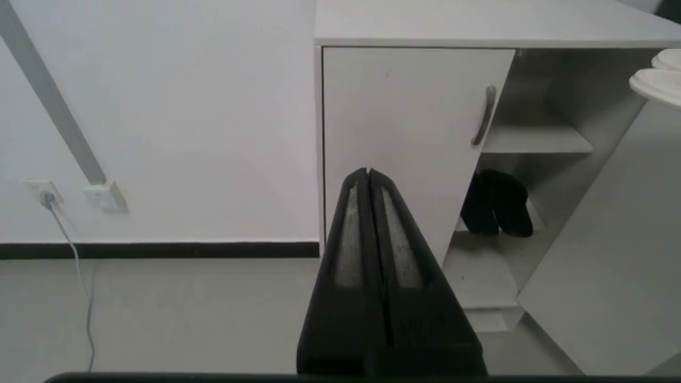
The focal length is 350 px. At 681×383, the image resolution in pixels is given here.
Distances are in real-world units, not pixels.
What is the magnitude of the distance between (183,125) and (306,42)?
331mm

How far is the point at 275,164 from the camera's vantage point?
840 millimetres

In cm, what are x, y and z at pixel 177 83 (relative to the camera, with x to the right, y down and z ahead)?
(-32.4, -22.5, 69.9)

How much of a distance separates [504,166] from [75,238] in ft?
3.915

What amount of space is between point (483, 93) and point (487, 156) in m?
0.435

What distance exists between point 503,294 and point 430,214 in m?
0.413

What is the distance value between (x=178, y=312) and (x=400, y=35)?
895 millimetres

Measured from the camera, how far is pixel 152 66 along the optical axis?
2.211 feet

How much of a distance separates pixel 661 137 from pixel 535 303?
17.03 inches

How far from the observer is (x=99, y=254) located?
41.10 inches

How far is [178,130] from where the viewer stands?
30.30 inches

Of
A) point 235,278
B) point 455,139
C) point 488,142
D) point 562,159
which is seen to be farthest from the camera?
point 235,278

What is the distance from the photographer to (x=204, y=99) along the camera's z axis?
72.6 cm

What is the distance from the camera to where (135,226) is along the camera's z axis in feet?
3.190

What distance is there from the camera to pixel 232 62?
675 mm

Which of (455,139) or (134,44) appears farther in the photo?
(134,44)

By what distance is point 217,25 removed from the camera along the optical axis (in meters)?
0.631

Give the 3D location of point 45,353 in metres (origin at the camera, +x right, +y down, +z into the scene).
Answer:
(-0.728, 0.392, 0.862)

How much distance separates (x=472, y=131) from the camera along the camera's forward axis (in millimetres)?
485

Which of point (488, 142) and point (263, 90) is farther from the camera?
point (263, 90)

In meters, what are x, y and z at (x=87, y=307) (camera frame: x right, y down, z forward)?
(-0.684, 0.306, 0.946)

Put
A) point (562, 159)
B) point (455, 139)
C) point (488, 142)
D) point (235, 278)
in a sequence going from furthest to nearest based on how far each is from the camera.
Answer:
1. point (235, 278)
2. point (562, 159)
3. point (488, 142)
4. point (455, 139)

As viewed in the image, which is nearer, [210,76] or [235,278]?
[210,76]
